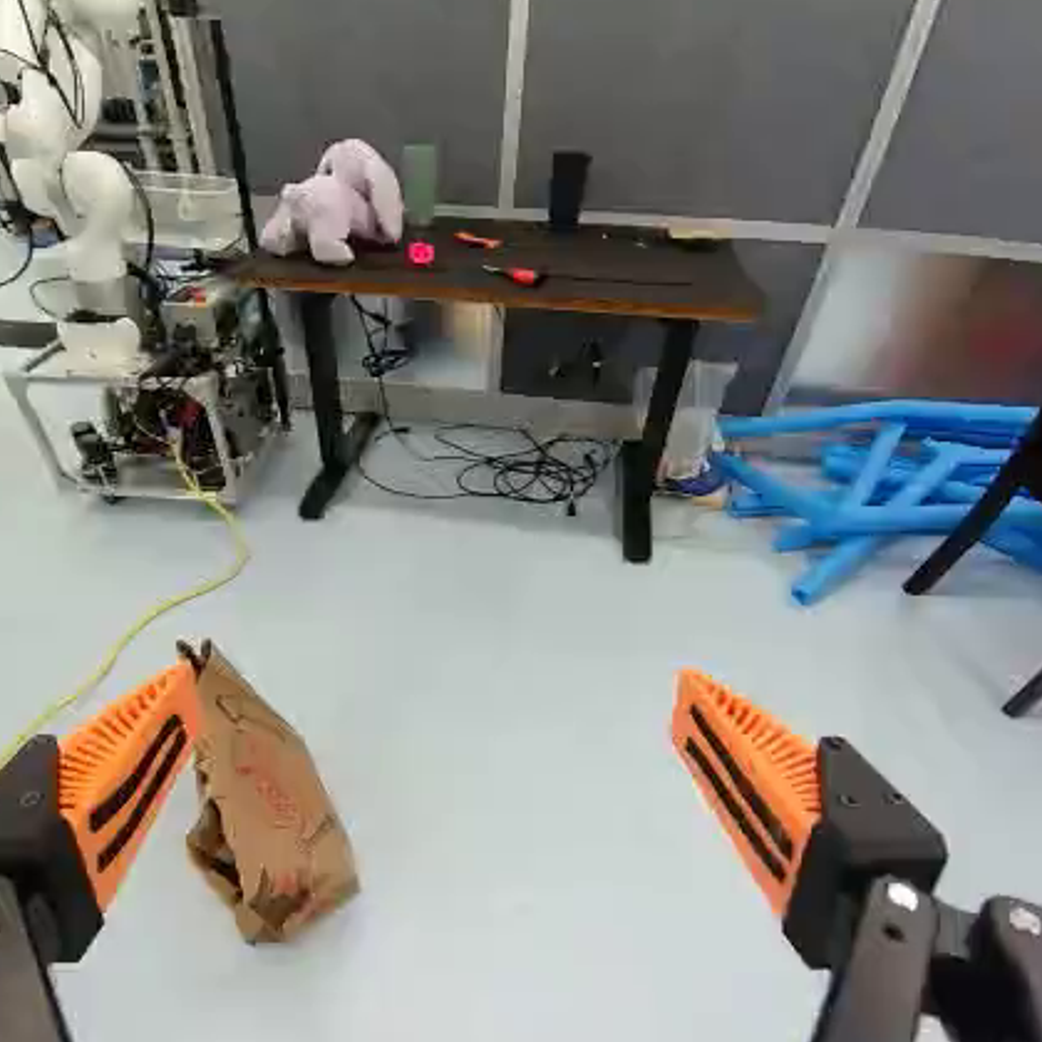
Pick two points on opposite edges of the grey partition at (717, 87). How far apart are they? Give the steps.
Physical span ≈ 83.8 cm
Edge pixels: (524, 76), (883, 98)
Apparent span = √((883 − 524)² + (98 − 76)²) = 360 px
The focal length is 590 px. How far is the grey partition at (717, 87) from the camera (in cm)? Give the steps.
Distance from the camera = focal length × physical span ÷ apparent span = 590 × 83.8 ÷ 360 = 137.3 cm
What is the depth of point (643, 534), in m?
1.548
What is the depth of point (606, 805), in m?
1.044
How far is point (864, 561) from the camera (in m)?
1.535
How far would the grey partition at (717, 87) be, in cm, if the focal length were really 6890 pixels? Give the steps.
Distance from the camera = focal length × physical span ÷ apparent span = 6890 × 83.8 ÷ 360 = 1603.8 cm
